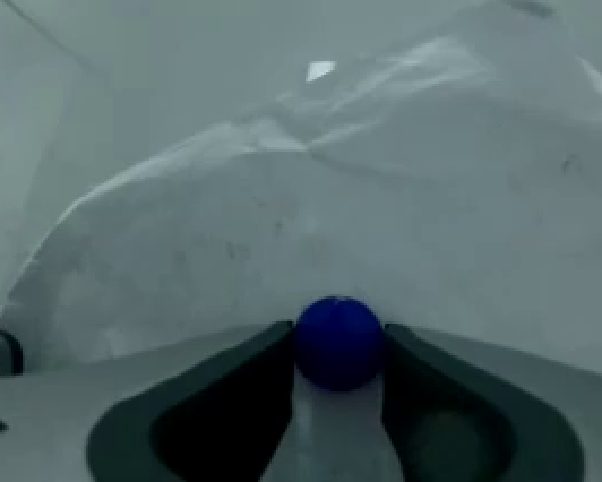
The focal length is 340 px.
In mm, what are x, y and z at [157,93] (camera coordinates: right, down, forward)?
(-75, -72, 158)

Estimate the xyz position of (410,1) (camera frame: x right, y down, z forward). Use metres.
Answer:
(0.051, -0.111, 0.129)

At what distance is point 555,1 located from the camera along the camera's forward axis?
0.109 meters

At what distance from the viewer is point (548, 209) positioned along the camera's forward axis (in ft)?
0.351

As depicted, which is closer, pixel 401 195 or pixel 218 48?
pixel 401 195

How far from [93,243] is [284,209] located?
0.090 metres

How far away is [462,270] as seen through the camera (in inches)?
4.55

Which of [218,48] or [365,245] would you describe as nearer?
[365,245]

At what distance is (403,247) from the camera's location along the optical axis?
0.396 ft

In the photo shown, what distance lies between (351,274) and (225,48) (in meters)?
0.125

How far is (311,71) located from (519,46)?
91 millimetres

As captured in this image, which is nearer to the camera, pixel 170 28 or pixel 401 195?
pixel 401 195

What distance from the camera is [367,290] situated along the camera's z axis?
124 millimetres

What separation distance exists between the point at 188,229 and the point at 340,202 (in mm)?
62

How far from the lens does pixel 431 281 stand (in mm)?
119

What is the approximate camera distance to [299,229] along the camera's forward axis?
0.420ft

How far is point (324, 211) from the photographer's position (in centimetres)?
12.6

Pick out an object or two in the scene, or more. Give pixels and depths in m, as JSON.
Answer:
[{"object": "blue magnet", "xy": [340, 342], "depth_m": 0.111}]
